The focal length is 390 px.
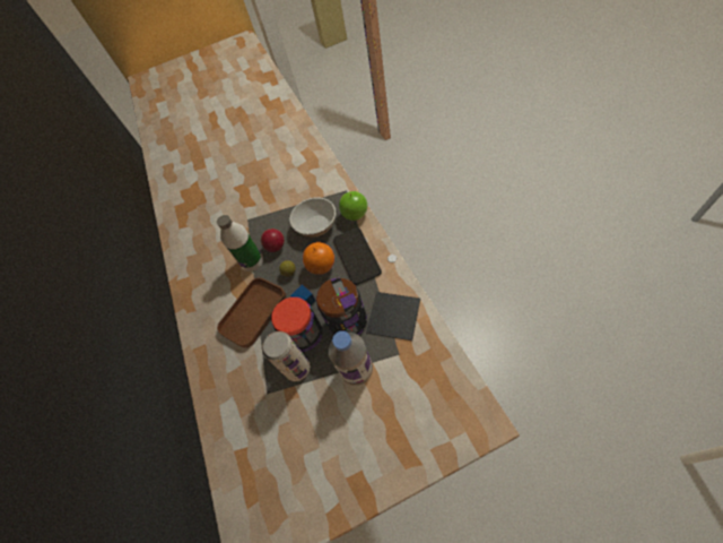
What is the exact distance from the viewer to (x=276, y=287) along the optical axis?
897 millimetres

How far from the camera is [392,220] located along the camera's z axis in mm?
1967

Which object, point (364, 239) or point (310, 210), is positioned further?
point (310, 210)

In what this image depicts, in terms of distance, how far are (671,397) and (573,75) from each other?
1.911 meters

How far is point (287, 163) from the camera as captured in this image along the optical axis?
3.700ft

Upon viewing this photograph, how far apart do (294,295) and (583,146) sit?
6.251ft

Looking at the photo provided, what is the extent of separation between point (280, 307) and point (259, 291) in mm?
166

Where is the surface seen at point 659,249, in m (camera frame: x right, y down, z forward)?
(1.273, -0.094, 1.662)

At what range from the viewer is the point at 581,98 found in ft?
7.307

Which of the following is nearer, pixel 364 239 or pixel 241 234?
pixel 241 234

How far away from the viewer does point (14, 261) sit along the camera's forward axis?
684 mm

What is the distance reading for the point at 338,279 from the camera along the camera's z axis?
2.457ft

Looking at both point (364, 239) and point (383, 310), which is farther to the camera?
point (364, 239)

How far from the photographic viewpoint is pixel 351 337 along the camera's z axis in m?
0.669

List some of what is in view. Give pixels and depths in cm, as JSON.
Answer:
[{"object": "ball", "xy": [272, 240], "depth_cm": 91.6}, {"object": "bowl", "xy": [313, 216], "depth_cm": 99.7}, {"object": "tray", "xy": [251, 312], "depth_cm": 87.4}, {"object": "bottle", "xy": [240, 243], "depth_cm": 85.5}]

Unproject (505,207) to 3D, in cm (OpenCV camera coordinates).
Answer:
(70.5, -31.2, 190.2)

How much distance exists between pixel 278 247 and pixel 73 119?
2.805 ft

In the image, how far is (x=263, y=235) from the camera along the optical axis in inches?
36.31
